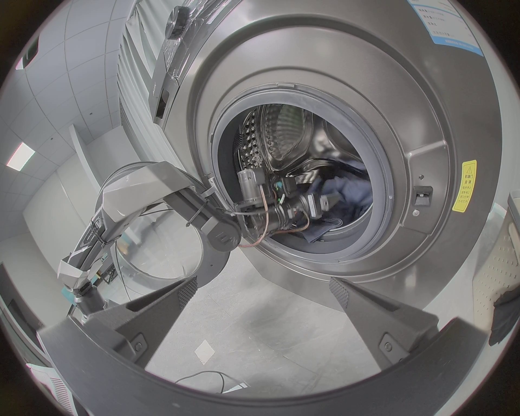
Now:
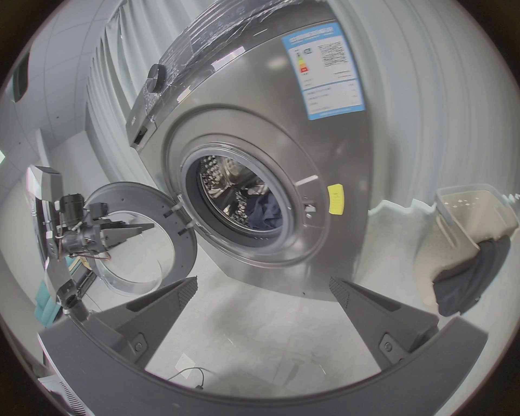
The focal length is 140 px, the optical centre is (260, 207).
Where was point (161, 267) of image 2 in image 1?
[182, 264]
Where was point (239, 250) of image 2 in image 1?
[286, 253]
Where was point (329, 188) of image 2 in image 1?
[464, 165]
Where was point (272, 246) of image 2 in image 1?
[338, 254]
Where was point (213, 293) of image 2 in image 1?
[244, 294]
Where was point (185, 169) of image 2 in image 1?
[217, 137]
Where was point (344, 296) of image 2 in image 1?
on the gripper
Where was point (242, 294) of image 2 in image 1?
[277, 300]
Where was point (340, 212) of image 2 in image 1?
[464, 209]
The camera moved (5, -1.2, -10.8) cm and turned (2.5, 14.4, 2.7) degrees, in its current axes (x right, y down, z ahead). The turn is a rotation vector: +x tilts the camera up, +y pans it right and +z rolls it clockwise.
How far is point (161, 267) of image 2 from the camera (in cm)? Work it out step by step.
In image 1: (182, 264)
Lens distortion: too large to triangulate
Depth ≈ 42.6 cm
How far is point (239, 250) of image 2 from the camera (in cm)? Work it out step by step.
In image 1: (286, 253)
Lens distortion: small
Without the rotation = (286, 253) rotated by (-2.5, -14.4, -2.7) degrees = (253, 259)
Shift in x = 253 − 239 = 14 px
Pixels from centre = 253 − 260 = -7 px
Depth = (focal length × move right − pixels from centre × move ahead) / shift = (140 × 5 − (-7) × (-10.8)) / 14 = (700 − 75.6) / 14 = 624.4 / 14 = 44.6 cm
